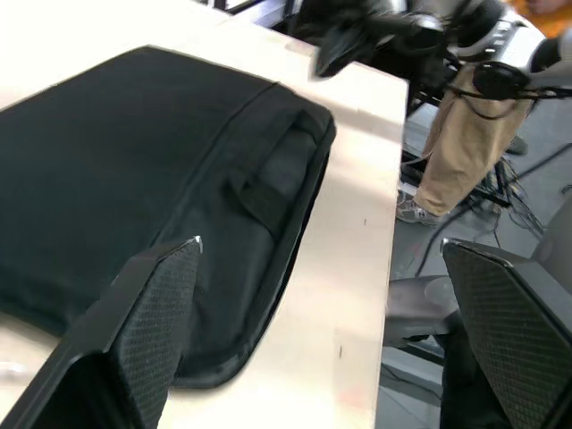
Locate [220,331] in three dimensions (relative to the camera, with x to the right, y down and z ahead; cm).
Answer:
(-4.2, 7.4, 22.9)

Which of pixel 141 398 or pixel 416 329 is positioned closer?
pixel 141 398

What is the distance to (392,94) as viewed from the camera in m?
0.595

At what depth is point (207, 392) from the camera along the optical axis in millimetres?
214

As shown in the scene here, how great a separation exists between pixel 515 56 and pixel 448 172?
0.937 metres

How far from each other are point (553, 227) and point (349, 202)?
233 millimetres

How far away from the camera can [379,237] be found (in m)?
0.340

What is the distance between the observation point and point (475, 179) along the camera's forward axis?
4.014 feet

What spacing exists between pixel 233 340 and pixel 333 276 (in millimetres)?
103

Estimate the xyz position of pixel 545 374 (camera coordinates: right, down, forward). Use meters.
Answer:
(0.047, 0.028, 0.063)

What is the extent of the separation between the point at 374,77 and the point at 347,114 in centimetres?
17.8

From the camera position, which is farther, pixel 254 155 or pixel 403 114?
pixel 403 114

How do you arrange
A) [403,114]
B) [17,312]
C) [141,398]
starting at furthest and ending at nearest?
[403,114] > [17,312] > [141,398]

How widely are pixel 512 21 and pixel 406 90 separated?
0.851ft

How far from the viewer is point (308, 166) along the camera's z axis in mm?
357

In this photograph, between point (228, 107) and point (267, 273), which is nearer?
point (267, 273)

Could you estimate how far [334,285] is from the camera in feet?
0.948

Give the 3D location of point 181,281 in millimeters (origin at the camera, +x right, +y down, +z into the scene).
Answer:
(-26, 16, 88)

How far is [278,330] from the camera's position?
252mm

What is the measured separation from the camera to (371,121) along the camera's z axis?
0.511 metres

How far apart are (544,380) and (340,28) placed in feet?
1.050

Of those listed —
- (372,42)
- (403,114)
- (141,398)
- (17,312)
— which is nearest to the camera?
(141,398)

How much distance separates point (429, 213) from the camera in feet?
4.586
